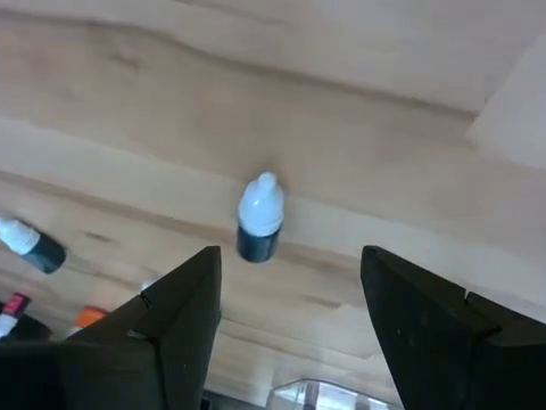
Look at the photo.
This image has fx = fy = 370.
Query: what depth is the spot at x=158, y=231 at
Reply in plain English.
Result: Estimated at 8.0 inches.
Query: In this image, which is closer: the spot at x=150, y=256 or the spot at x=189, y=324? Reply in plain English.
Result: The spot at x=189, y=324 sits closer.
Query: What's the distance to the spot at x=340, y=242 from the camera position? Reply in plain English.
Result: About 6.6 inches.
